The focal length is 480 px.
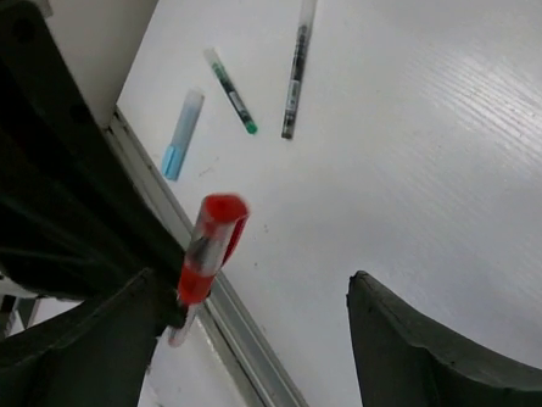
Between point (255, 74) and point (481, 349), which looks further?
point (255, 74)

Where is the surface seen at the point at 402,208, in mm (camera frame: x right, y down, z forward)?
(107, 5, 389)

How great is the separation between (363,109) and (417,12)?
87 millimetres

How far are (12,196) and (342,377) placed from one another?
0.340 m

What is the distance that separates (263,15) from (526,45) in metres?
0.285

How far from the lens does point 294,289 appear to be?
1.532ft

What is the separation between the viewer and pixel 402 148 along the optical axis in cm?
39.3

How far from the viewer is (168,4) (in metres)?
0.668

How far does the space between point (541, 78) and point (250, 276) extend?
1.060 feet

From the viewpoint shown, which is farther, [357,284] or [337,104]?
[337,104]

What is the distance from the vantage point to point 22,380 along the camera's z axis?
70 mm

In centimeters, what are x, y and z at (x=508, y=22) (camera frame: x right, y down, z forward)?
(16.8, -12.8, 34.0)

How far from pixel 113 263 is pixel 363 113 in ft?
1.006

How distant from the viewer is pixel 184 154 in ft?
2.020

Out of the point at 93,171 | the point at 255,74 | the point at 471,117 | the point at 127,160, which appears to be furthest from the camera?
the point at 127,160

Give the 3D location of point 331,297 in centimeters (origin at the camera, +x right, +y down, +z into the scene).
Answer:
(5.5, 8.6, 43.4)

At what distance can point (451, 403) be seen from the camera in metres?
0.064

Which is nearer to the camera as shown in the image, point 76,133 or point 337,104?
point 76,133

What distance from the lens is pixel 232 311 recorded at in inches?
20.93

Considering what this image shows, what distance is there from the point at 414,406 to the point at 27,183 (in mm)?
138

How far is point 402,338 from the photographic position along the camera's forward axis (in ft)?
0.295

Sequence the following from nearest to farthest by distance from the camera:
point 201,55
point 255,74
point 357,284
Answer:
point 357,284
point 255,74
point 201,55

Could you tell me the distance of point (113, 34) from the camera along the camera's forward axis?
739 mm
